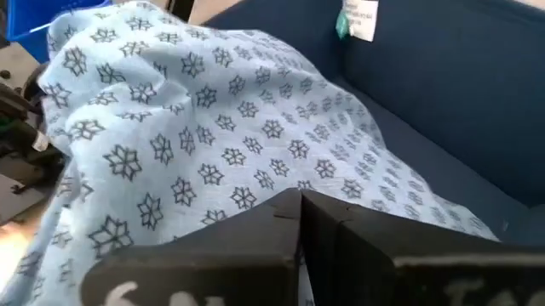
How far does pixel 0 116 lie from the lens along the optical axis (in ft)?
0.933

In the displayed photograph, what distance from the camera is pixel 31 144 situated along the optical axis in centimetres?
30.7

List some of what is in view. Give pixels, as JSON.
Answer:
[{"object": "cloth", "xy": [213, 127]}]

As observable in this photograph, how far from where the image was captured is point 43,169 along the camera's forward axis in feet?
1.021

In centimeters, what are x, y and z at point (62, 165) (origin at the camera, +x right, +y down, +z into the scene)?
(-24.9, 1.2, 32.0)

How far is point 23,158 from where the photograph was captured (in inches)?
11.72

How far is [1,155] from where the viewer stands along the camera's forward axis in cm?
28.5

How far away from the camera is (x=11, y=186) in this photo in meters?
0.314

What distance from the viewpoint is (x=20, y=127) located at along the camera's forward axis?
0.302 m

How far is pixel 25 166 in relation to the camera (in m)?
0.300
